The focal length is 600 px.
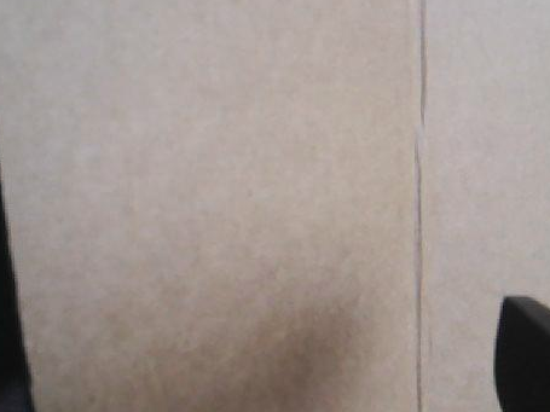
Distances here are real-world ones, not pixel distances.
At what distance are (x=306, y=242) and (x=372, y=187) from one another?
2.1 cm

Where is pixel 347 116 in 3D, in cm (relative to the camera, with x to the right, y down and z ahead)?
(1.6, -2.0, 13.1)

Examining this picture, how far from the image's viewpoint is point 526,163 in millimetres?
158

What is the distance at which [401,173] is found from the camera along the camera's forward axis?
0.14m

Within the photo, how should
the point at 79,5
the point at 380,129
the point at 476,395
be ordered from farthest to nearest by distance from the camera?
the point at 476,395
the point at 380,129
the point at 79,5

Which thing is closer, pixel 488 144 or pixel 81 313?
pixel 81 313

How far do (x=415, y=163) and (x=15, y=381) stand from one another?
95 millimetres

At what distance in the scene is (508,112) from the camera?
152mm

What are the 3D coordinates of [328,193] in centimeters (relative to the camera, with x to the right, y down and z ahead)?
(1.2, -0.3, 13.3)

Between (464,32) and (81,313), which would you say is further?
(464,32)

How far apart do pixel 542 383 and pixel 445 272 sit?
0.05 metres

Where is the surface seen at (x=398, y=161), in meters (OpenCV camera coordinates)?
(0.029, -0.011, 0.140)

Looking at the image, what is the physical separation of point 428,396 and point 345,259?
49 mm

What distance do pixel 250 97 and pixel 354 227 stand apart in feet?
0.13

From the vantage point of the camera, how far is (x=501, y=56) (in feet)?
0.48

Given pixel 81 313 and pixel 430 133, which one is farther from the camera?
pixel 430 133

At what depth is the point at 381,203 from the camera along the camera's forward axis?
140 mm

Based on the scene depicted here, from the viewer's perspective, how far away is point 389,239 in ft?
0.47

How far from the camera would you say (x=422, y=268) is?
0.490 ft

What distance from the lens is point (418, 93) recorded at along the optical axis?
139mm

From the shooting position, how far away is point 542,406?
0.10 m

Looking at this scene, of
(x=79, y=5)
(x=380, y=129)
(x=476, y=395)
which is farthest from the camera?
(x=476, y=395)
